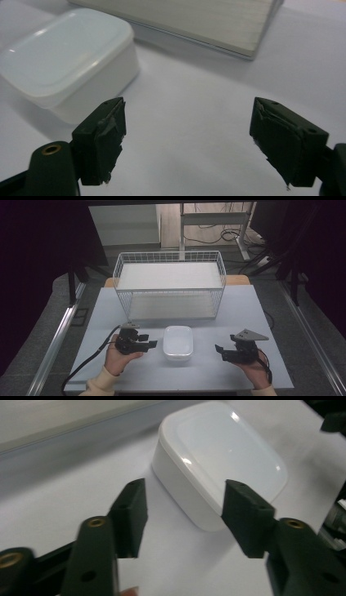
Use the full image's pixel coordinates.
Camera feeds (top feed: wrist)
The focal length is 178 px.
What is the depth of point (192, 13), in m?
0.290
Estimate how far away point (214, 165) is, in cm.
16.5
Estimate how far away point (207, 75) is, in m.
0.229
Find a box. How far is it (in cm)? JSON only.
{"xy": [64, 57], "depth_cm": 17.6}
